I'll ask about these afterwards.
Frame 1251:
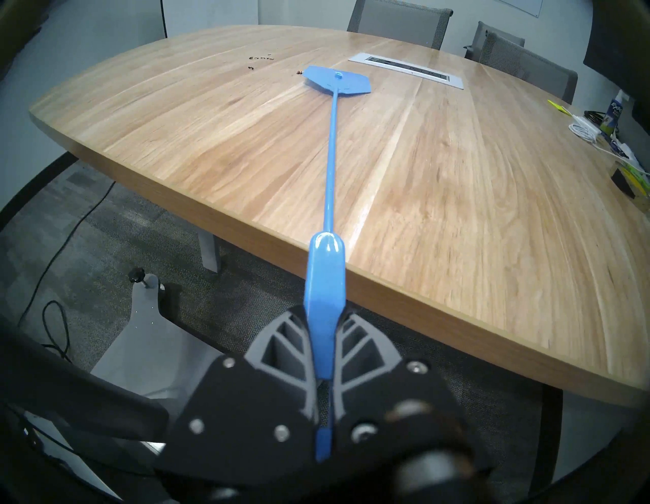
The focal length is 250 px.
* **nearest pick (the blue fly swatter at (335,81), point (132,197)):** the blue fly swatter at (335,81)
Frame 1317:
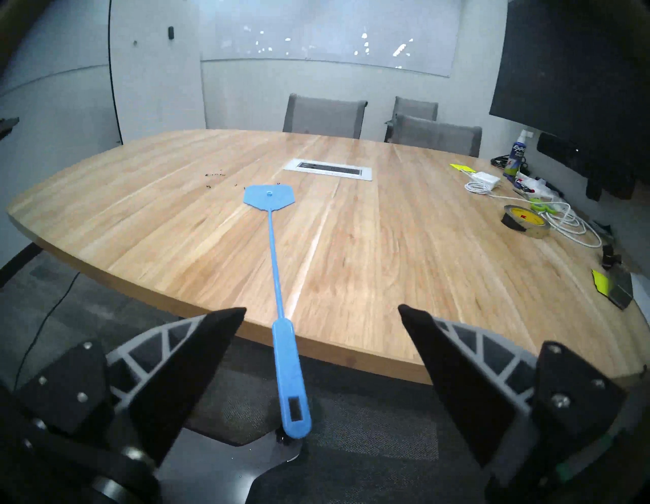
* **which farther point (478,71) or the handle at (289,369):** point (478,71)
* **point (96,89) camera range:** 64.4 in
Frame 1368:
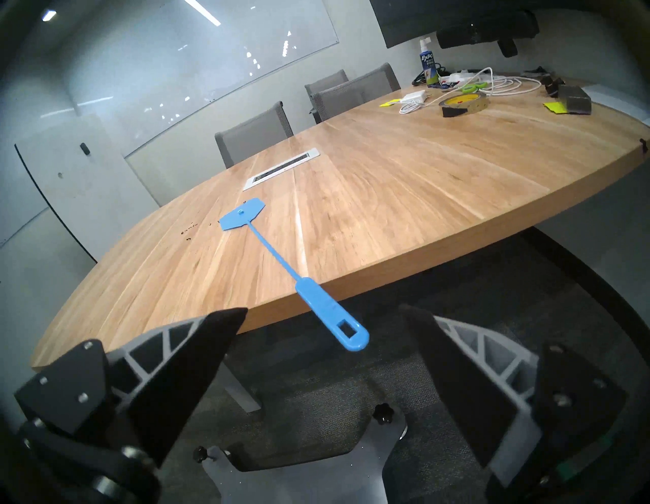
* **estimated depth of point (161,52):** 86.3 in
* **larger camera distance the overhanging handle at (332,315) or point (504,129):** point (504,129)
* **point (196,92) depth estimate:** 97.8 in
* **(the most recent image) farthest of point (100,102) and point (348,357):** point (100,102)
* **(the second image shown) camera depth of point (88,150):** 68.7 in
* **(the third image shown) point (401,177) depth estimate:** 15.0 in
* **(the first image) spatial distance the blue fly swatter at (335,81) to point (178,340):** 31.9 in
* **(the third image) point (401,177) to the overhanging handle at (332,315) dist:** 10.4 in
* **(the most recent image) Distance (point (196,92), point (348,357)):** 118.4 in
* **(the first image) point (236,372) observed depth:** 2.8 in
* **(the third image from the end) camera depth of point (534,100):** 21.2 in
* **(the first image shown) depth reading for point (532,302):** 5.4 in
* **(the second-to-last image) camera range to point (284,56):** 98.3 in
